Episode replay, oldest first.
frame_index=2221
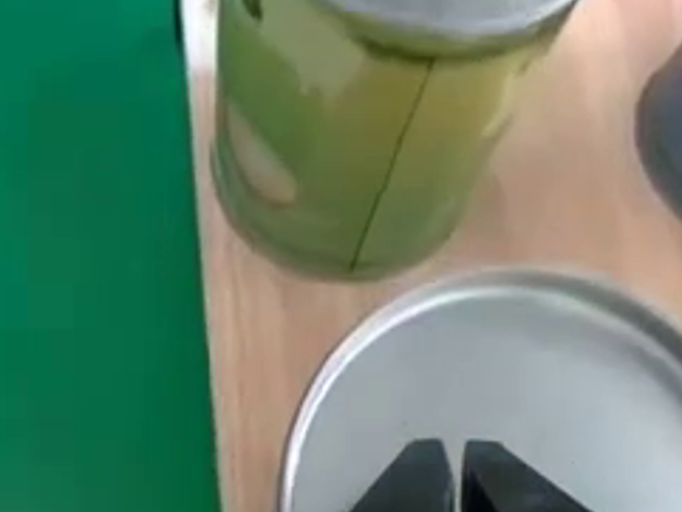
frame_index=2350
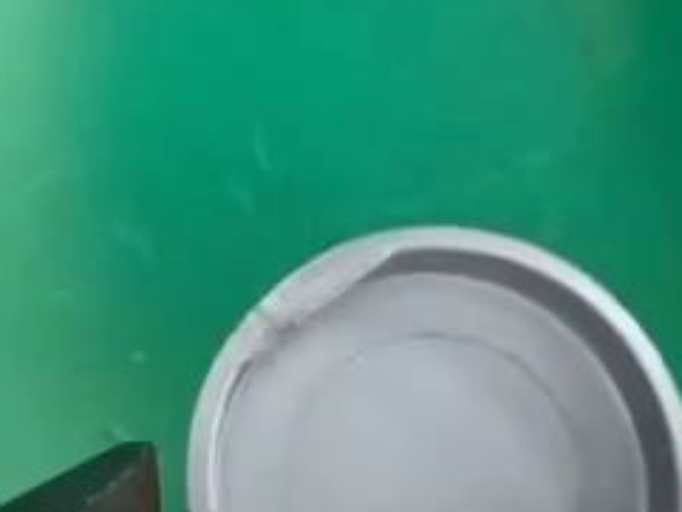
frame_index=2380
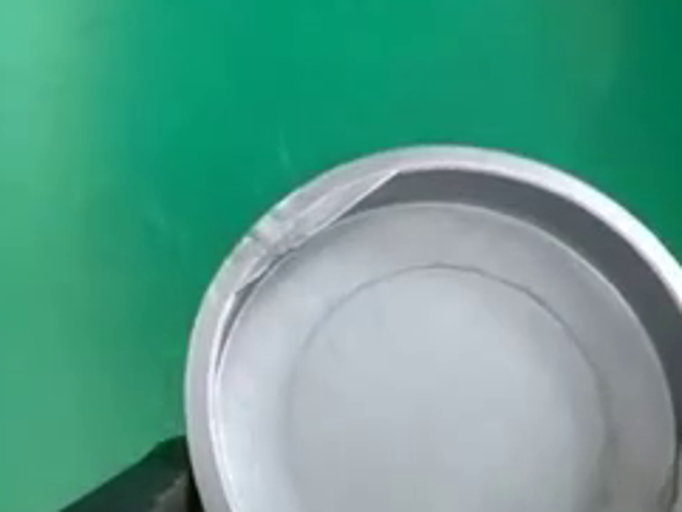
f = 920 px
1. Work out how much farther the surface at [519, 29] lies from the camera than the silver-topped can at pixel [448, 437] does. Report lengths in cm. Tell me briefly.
12.2 cm farther.
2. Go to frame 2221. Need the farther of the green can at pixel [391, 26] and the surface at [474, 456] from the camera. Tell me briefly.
The green can at pixel [391, 26], it's more distant.
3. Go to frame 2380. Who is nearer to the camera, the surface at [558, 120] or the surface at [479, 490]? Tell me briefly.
the surface at [479, 490]
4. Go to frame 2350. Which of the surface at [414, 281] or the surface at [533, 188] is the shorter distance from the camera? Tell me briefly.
Should be the surface at [414, 281].
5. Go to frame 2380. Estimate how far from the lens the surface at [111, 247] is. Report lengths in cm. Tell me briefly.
The depth is 19.3 cm.
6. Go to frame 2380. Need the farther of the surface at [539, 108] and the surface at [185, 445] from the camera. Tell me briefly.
I think the surface at [539, 108].
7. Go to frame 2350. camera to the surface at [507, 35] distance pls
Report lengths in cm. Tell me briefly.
The depth is 20.5 cm.
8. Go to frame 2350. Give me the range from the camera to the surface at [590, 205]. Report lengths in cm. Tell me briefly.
It's 19.2 cm away.
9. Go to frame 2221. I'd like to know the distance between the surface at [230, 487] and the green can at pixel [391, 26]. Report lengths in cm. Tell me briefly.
Best guess: 11.2 cm.
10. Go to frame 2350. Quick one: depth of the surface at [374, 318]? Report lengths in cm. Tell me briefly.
It's 11.2 cm away.
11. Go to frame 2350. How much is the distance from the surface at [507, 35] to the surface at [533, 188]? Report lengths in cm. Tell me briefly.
About 3.7 cm apart.
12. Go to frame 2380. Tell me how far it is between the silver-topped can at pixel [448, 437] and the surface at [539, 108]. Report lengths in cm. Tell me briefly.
It's about 13.1 cm.
